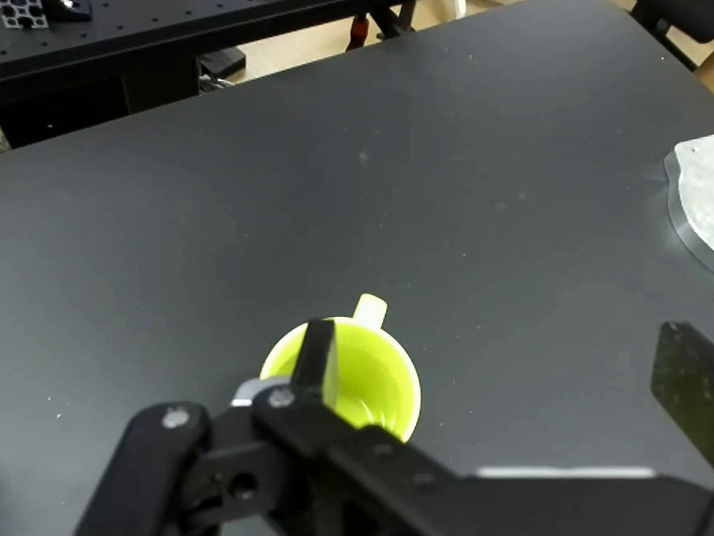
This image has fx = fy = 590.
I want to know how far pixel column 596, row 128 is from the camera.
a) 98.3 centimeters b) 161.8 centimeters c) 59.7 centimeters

c

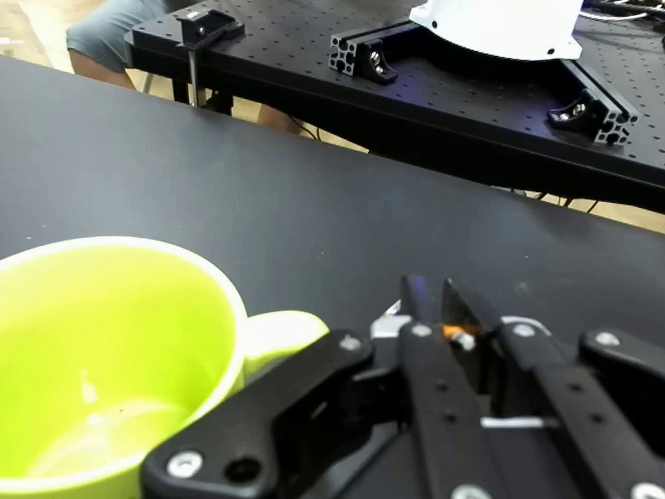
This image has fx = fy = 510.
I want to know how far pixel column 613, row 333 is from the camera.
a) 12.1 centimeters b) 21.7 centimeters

a

